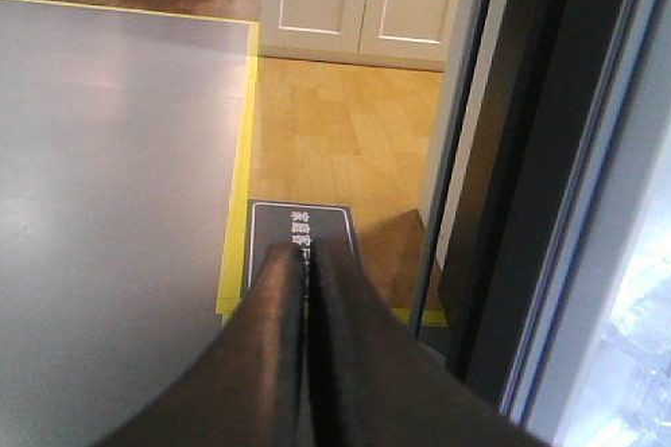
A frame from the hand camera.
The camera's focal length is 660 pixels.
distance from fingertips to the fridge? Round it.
Roughly 43 cm.
